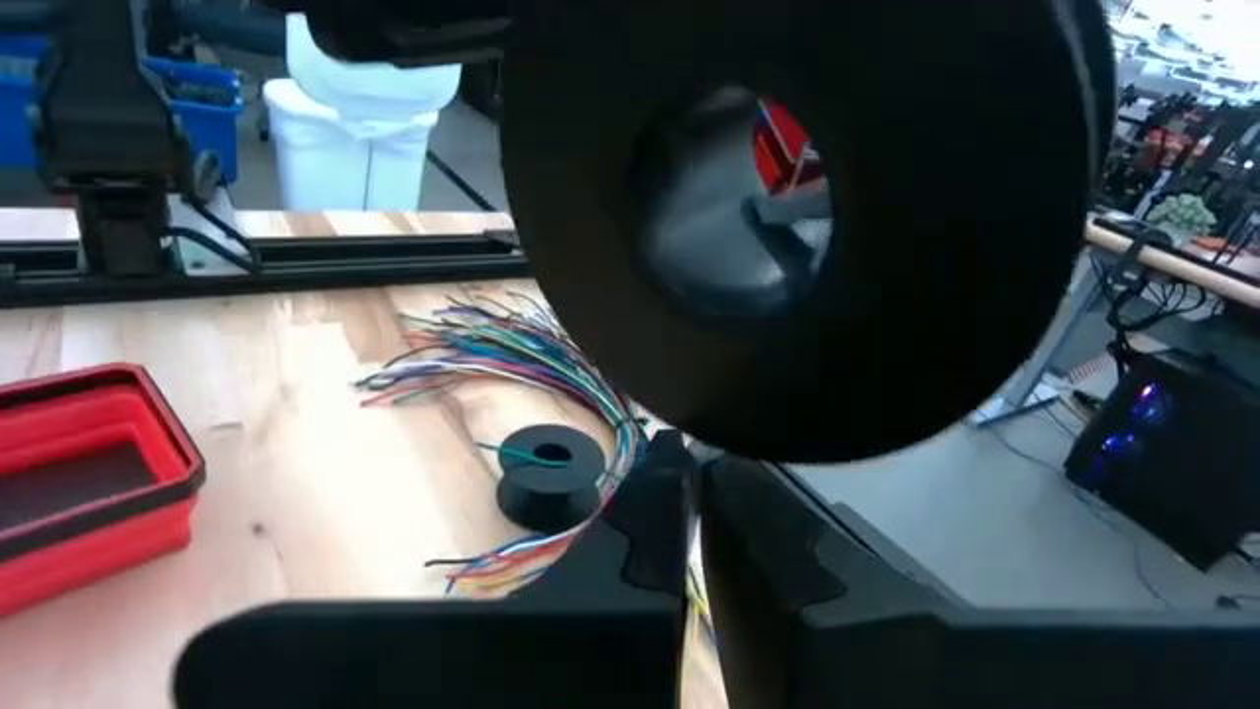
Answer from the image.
The width of the small black spool near (x=548, y=493) is 2.2 inches.
Looking through the camera, the small black spool near (x=548, y=493) is about 14.8 inches away.
